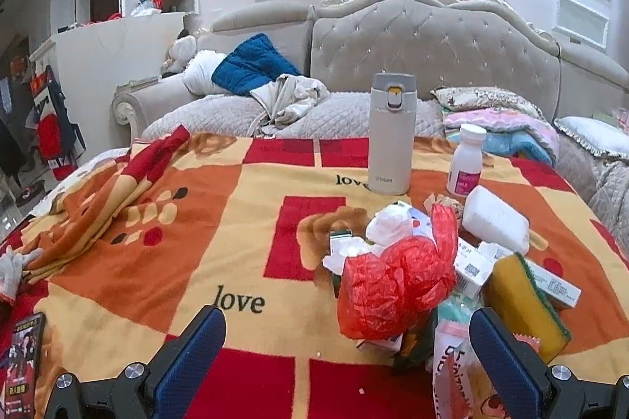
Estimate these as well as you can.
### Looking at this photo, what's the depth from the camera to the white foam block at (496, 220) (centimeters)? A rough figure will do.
Looks like 29 centimeters.

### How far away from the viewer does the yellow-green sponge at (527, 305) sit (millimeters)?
Close to 188 millimeters.

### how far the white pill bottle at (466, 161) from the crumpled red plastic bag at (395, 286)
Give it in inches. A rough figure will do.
It's about 11 inches.

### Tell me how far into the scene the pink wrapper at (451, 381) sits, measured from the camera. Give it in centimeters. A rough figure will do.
It's 15 centimeters away.

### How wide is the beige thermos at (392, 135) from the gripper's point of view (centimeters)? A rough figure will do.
Just about 6 centimeters.

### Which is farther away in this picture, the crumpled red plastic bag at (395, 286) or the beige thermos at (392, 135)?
It would be the beige thermos.

